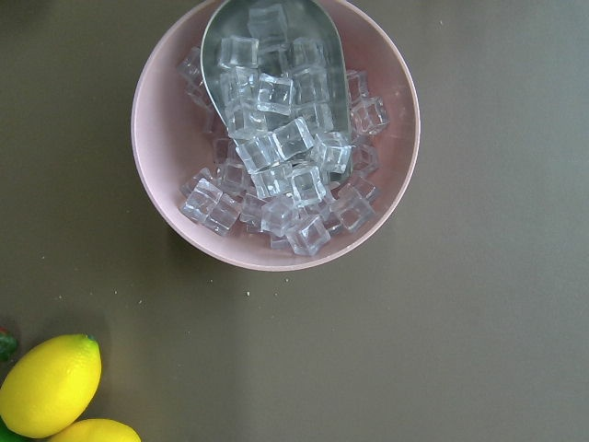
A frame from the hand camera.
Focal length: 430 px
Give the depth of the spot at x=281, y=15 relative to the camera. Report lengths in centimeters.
~29.6 centimeters
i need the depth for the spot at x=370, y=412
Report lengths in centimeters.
~38.8 centimeters
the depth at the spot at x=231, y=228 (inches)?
~13.3 inches
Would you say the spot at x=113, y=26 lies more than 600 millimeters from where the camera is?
no
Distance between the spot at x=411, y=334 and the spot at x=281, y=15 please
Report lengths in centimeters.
~28.9 centimeters
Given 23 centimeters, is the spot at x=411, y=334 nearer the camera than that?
no
